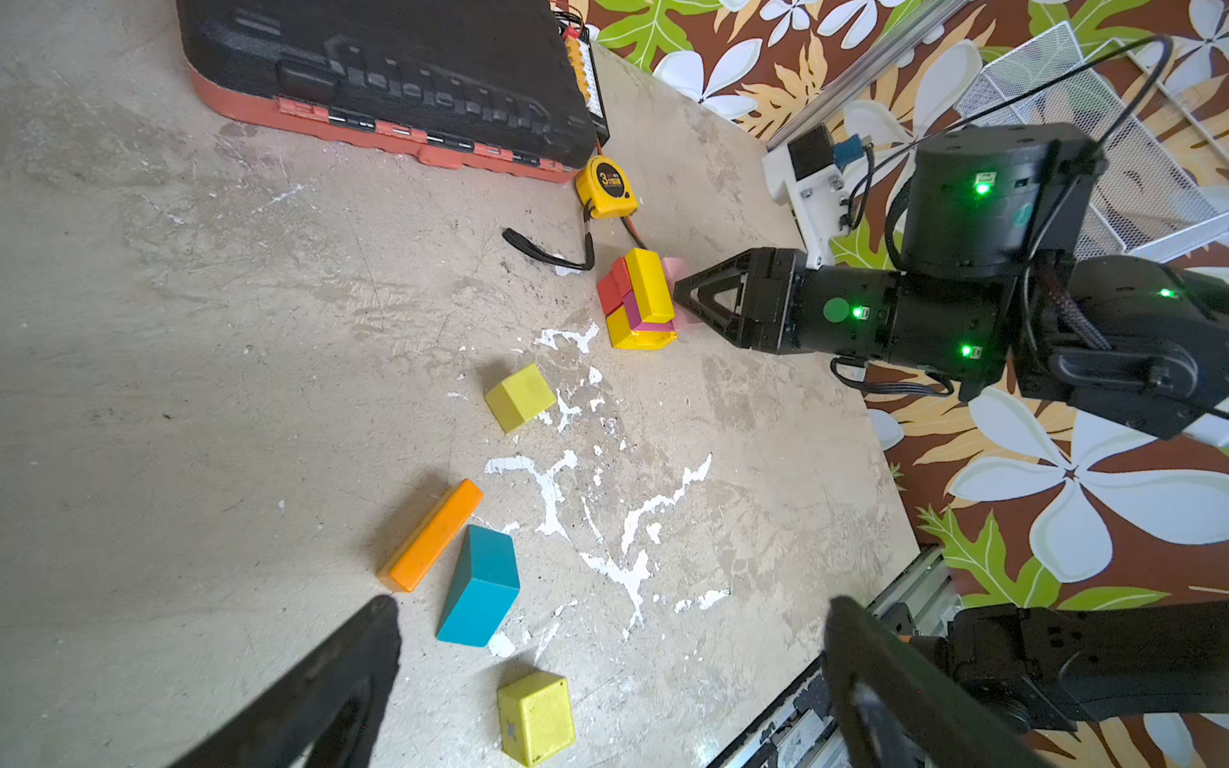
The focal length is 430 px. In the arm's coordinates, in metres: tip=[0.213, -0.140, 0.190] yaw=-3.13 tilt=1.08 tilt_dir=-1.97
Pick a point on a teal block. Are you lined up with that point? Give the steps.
Teal block: at (484, 590)
Where the gripper would land, going straight down: (398, 623)
Offset right in the picture ~ 0.034 m
Offset up in the picture ~ 0.015 m
Picture right, in the arm's axes = (cos(yaw), sin(yaw)) = (cos(-3.13), sin(-3.13)) = (-1.000, -0.012)
Picture up, in the arm's axes = (-sin(yaw), cos(yaw)) = (0.012, -1.000)
Move = offset right * picture right + offset up * picture up = 0.034 * (-1.000, -0.012) + 0.015 * (0.012, -1.000) = (-0.034, -0.015) m
Goal = tip + move = (0.213, -0.140) + (-0.034, -0.015) = (0.179, -0.155) m
Distance to move = sqrt((-0.034)**2 + (-0.015)**2) = 0.037 m
Lined up (within 0.02 m)? 0.037 >= 0.02, so no
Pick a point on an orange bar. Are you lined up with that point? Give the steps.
Orange bar: at (407, 566)
Where the gripper would land, going straight down: (398, 623)
Offset right in the picture ~ -0.008 m, after correcting for the viewing angle (in raw pixels, the point is right of the landing spot)
Offset up in the picture ~ 0.023 m
Picture right, in the arm's axes = (cos(yaw), sin(yaw)) = (cos(-3.13), sin(-3.13)) = (-1.000, -0.012)
Picture up, in the arm's axes = (-sin(yaw), cos(yaw)) = (0.012, -1.000)
Move = offset right * picture right + offset up * picture up = -0.008 * (-1.000, -0.012) + 0.023 * (0.012, -1.000) = (0.008, -0.023) m
Goal = tip + move = (0.213, -0.140) + (0.008, -0.023) = (0.221, -0.163) m
Distance to move = sqrt(0.008**2 + (-0.023)**2) = 0.024 m
Lined up (within 0.02 m)? 0.024 >= 0.02, so no
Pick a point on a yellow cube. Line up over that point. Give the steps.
Yellow cube: at (535, 705)
Where the gripper would land, going straight down: (398, 623)
Offset right in the picture ~ 0.069 m
Offset up in the picture ~ -0.036 m
Picture right, in the arm's axes = (cos(yaw), sin(yaw)) = (cos(-3.13), sin(-3.13)) = (-1.000, -0.012)
Picture up, in the arm's axes = (-sin(yaw), cos(yaw)) = (0.012, -1.000)
Move = offset right * picture right + offset up * picture up = 0.069 * (-1.000, -0.012) + (-0.036) * (0.012, -1.000) = (-0.069, 0.035) m
Goal = tip + move = (0.213, -0.140) + (-0.069, 0.035) = (0.144, -0.105) m
Distance to move = sqrt((-0.069)**2 + 0.035**2) = 0.077 m
Lined up before the move (within 0.02 m)? 0.077 >= 0.02, so no
